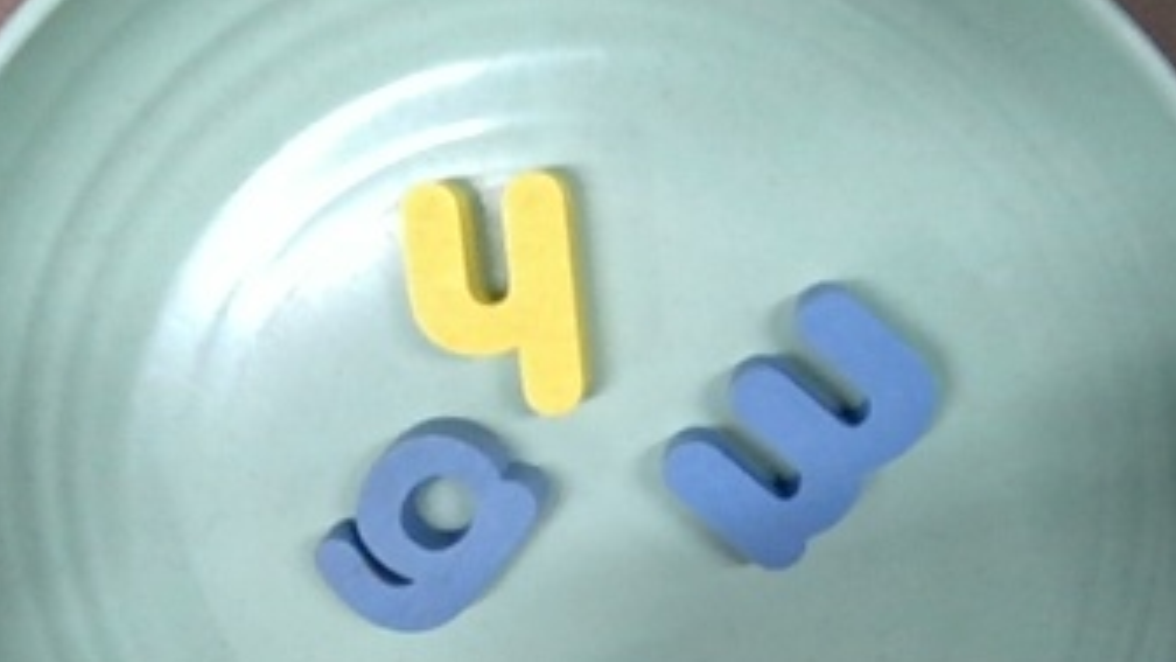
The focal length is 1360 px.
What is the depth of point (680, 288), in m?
0.19
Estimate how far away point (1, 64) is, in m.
0.17
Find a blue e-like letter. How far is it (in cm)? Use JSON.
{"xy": [803, 422], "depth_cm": 18.8}
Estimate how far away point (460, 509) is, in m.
0.21
